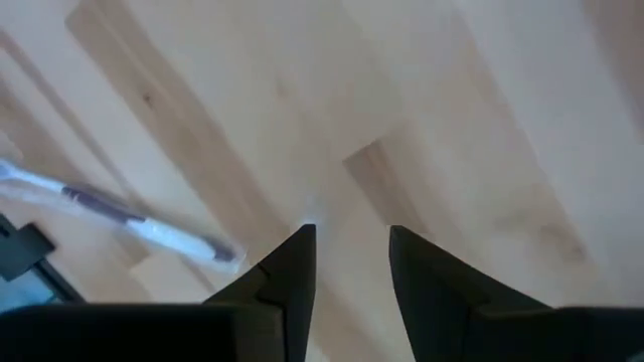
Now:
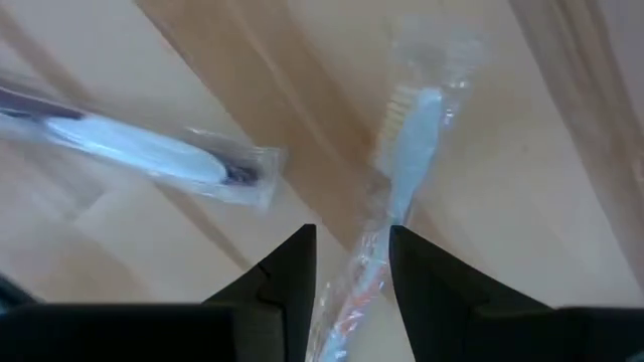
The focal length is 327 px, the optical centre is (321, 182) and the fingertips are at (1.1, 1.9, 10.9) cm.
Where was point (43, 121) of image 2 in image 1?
[126, 221]
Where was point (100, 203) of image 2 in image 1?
[146, 262]
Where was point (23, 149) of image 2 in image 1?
[112, 233]
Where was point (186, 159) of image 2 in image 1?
[196, 245]
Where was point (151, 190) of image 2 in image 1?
[177, 260]
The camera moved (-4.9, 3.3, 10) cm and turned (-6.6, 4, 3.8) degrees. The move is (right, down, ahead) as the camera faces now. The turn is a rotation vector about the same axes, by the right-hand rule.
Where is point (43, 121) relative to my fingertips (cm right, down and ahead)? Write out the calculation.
Match in image 1: (126, 221)
Lens distortion: small
Corrected for the turn = (126, 221) rotated by (6.6, -4, -3.8) degrees = (98, 198)
Parallax in y = 198 - 121 = 77 px
Pixels from centre = 198 - 182 = 16 px
Depth = (focal length * move down - pixels from centre * move ahead) / parallax = (327 * 3.3 - 16 * 10) / 77 = (1079.1 - 160) / 77 = 919.1 / 77 = 11.9 cm
Right of the camera = (x - centre x) * depth / focal length = (43 - 321) * 11.9 / 327 = -10.1 cm
Down from the camera = (y - centre y) * depth / focal length = (121 - 182) * 11.9 / 327 = -2.2 cm
From the fingertips = (right, down, depth) - fingertips = (-10.1, -2.2, 11.9) - (1.1, 1.9, 10.9) = (-11.2, -4.1, 1.0) cm
Between the fingers? no
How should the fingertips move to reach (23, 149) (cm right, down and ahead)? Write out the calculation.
Match in image 1: (112, 233)
Lens distortion: small
Corrected for the turn = (112, 233) rotated by (6.6, -4, -3.8) degrees = (84, 211)
Parallax in y = 211 - 149 = 62 px
Pixels from centre = 211 - 182 = 29 px
Depth = (focal length * move down - pixels from centre * move ahead) / parallax = (327 * 3.3 - 29 * 10) / 62 = (1079.1 - 290) / 62 = 789.1 / 62 = 12.7 cm
Right of the camera = (x - centre x) * depth / focal length = (23 - 321) * 12.7 / 327 = -11.6 cm
Down from the camera = (y - centre y) * depth / focal length = (149 - 182) * 12.7 / 327 = -1.3 cm
From the fingertips = (right, down, depth) - fingertips = (-11.6, -1.3, 12.7) - (1.1, 1.9, 10.9) = (-12.7, -3.2, 1.8) cm
Between the fingers? no
